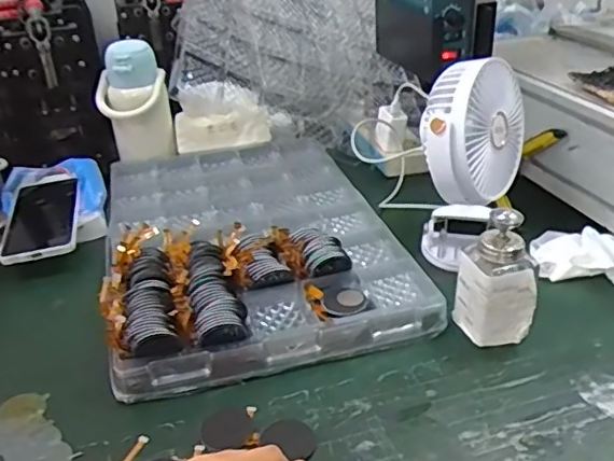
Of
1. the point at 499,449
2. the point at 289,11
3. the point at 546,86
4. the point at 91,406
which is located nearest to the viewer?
the point at 499,449

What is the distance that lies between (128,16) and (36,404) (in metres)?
0.611

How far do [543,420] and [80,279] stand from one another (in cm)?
46.5

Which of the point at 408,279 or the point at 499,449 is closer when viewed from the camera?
the point at 499,449

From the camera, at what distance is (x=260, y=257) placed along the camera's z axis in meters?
0.583

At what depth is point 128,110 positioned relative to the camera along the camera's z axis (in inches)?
31.15

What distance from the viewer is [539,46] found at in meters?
0.920

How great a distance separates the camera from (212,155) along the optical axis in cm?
85.2

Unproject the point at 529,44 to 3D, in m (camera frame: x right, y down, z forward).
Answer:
(0.342, -0.286, 0.923)

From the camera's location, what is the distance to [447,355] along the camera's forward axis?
52.4cm

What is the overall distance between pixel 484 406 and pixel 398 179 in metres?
0.402

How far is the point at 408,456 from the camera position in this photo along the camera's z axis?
1.434 feet

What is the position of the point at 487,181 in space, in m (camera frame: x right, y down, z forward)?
(0.190, -0.052, 0.634)

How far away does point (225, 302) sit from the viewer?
0.519 m

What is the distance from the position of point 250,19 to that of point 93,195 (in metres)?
0.320

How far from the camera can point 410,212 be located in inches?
28.14

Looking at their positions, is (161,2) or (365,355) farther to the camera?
(161,2)

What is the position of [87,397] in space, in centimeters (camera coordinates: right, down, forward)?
(-18.1, 13.8, 49.5)

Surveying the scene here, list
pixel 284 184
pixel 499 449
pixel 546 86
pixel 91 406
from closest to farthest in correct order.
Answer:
1. pixel 499 449
2. pixel 91 406
3. pixel 546 86
4. pixel 284 184

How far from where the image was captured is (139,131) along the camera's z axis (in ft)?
2.678

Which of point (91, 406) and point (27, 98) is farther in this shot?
point (27, 98)

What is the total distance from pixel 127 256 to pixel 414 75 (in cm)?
51.2

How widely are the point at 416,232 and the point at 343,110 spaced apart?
27.1 cm
